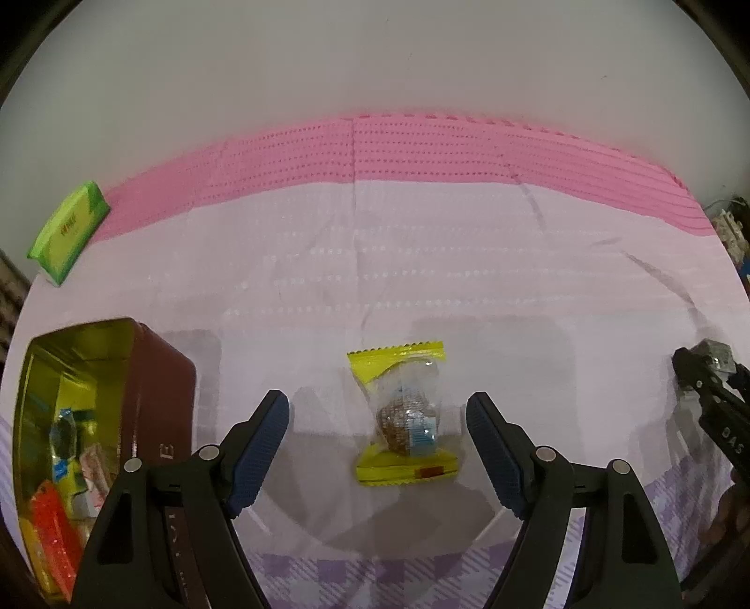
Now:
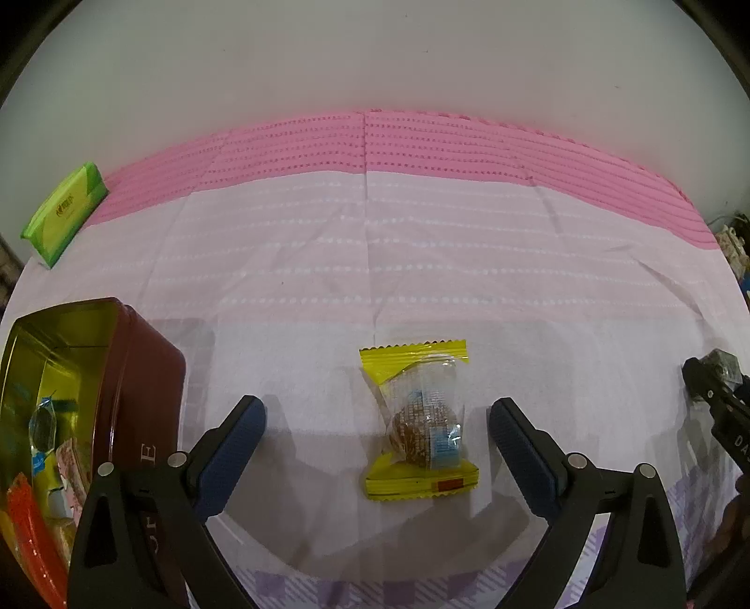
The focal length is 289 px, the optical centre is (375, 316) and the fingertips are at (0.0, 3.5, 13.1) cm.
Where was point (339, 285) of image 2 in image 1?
[331, 294]
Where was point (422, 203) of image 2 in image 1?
[408, 209]
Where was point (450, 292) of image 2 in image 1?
[433, 295]
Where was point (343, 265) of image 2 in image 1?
[334, 274]
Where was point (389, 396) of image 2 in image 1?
[374, 393]
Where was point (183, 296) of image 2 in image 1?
[190, 309]
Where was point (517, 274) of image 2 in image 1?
[499, 275]
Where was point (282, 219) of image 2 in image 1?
[277, 232]
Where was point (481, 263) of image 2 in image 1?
[463, 265]
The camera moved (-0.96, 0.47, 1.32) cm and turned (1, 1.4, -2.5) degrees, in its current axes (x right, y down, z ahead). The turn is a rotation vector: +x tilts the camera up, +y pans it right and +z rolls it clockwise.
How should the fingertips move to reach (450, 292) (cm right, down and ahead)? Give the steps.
Same point in image 1: (433, 295)
Lens distortion: small
With the camera's turn undone = (433, 295) rotated by (-1, -1.4, 2.5) degrees = (426, 303)
Parallax in x = 426 − 450 = -24 px
Pixels from centre = 426 − 375 = 51 px
Depth = (focal length × move right − pixels from centre × move ahead) / parallax = (289 × (-0.96) − 51 × 1.32) / (-24) = (-277.44 − 67.32) / (-24) = -344.76 / (-24) = 14.4 cm
Right of the camera = (x − centre x) × depth / focal length = (450 − 375) × 14.4 / 289 = 3.7 cm
Down from the camera = (y − centre y) × depth / focal length = (292 − 316) × 14.4 / 289 = -1.2 cm
Offset = (right, down, depth) − fingertips = (3.7, -1.2, 14.4) − (0.0, 3.5, 13.1) = (3.7, -4.7, 1.3) cm
Between the fingers? no
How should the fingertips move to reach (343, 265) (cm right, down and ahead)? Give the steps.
Same point in image 1: (334, 274)
Lens distortion: small
With the camera's turn undone = (334, 274) rotated by (-1, -1.4, 2.5) degrees = (329, 277)
Parallax in x = 329 − 343 = -14 px
Pixels from centre = 329 − 375 = -46 px
Depth = (focal length × move right − pixels from centre × move ahead) / parallax = (289 × (-0.96) − (-46) × 1.32) / (-14) = (-277.44 − (-60.72)) / (-14) = -216.72 / (-14) = 15.5 cm
Right of the camera = (x − centre x) × depth / focal length = (343 − 375) × 15.5 / 289 = -1.7 cm
Down from the camera = (y − centre y) × depth / focal length = (265 − 316) × 15.5 / 289 = -2.7 cm
Offset = (right, down, depth) − fingertips = (-1.7, -2.7, 15.5) − (0.0, 3.5, 13.1) = (-1.7, -6.2, 2.4) cm
Between the fingers? no
